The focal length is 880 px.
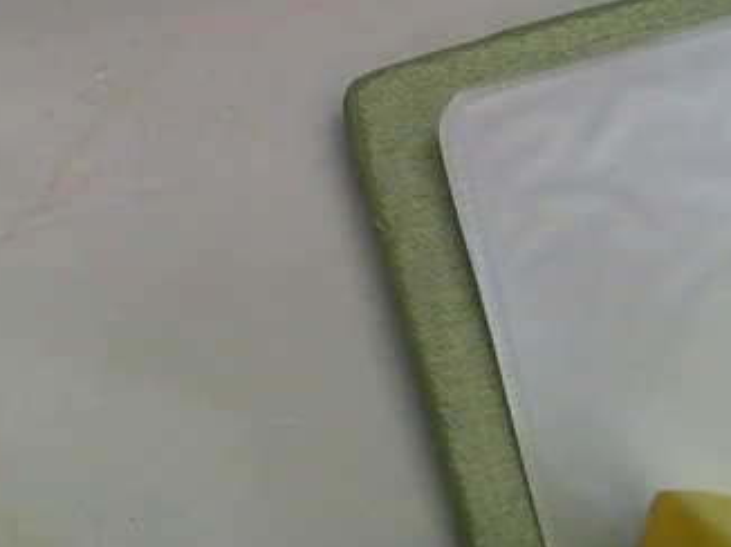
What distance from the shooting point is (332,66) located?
0.333ft

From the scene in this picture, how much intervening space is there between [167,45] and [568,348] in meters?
0.058

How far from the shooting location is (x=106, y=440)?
0.097m

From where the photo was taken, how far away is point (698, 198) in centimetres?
11.0

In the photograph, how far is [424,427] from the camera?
10.4cm

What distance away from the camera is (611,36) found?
10.7 centimetres

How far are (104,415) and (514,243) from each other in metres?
0.051

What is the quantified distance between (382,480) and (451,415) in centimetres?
1.1

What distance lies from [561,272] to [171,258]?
1.78 inches

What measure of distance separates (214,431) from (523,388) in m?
0.036

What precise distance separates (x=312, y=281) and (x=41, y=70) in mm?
39

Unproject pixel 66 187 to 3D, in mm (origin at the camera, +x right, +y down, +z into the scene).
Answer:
(-34, -10, 96)

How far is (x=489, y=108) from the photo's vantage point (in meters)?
0.105

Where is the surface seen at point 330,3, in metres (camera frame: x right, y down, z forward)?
(-0.004, -0.032, 0.101)

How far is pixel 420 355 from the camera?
10.2cm

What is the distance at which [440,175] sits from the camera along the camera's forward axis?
103 mm

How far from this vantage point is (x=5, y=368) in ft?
0.312

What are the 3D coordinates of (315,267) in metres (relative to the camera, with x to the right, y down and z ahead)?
(-0.006, -0.001, 0.101)
